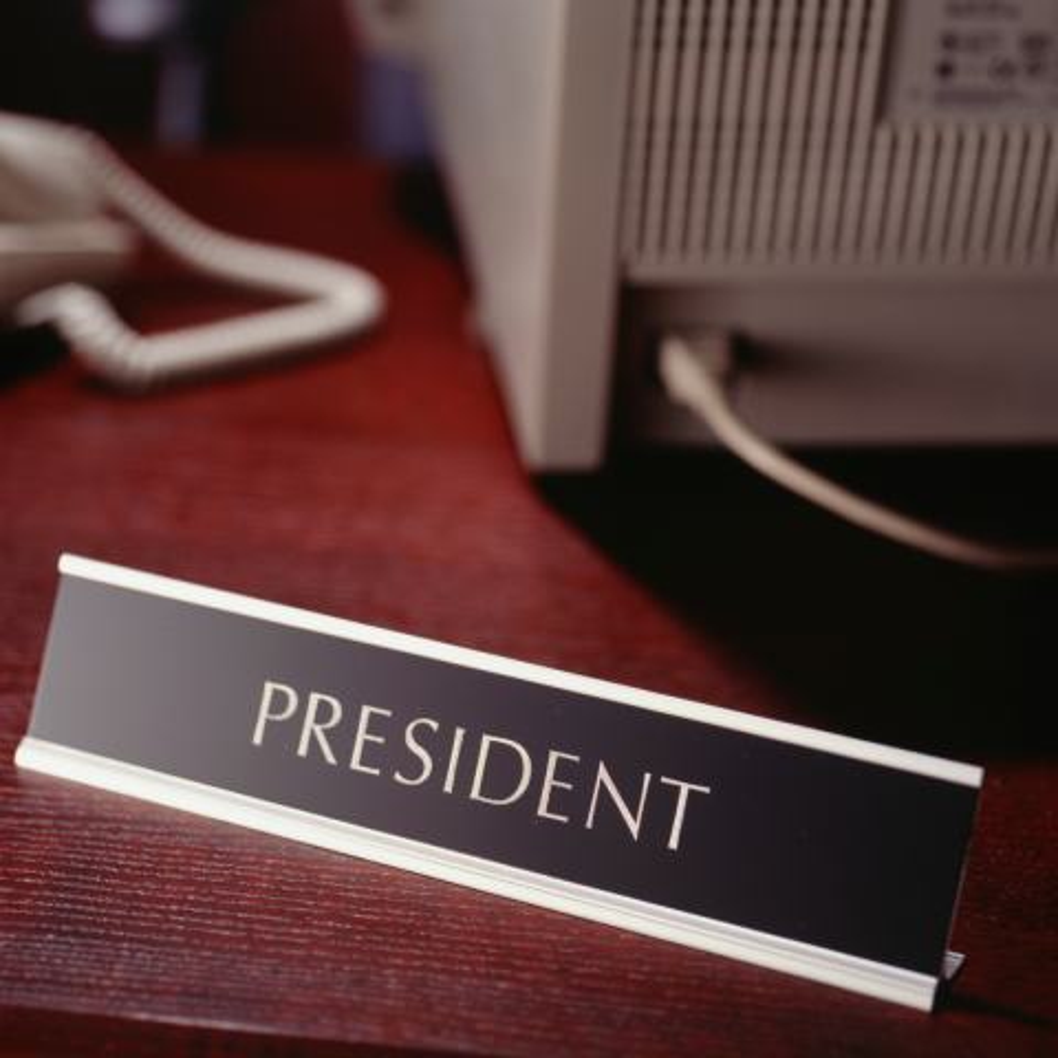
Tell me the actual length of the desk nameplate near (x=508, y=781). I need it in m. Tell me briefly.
Estimated 0.200 m.
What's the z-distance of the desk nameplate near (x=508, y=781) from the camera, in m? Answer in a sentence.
I'd say 0.330 m.
